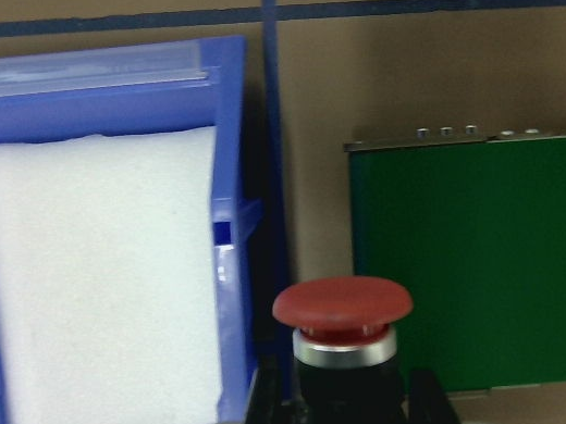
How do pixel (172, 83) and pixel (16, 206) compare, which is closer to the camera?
pixel (172, 83)
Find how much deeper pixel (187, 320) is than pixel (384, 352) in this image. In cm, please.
21.2 centimeters
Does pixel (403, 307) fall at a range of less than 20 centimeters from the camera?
yep
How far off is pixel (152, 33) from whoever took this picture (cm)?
35.8 centimeters
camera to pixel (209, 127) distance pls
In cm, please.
33.2 centimeters
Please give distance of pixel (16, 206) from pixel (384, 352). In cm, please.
29.4 centimeters
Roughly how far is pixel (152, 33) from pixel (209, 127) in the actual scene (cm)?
8.6 centimeters
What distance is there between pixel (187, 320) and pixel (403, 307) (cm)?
23.3 centimeters
